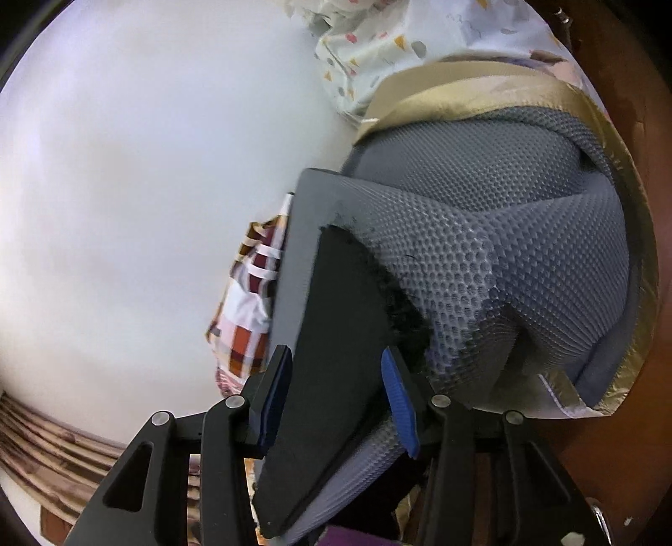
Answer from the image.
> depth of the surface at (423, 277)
147 mm
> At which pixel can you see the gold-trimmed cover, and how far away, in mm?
(483, 97), 172 mm
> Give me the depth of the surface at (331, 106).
633 mm
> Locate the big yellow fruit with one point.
can't see any big yellow fruit
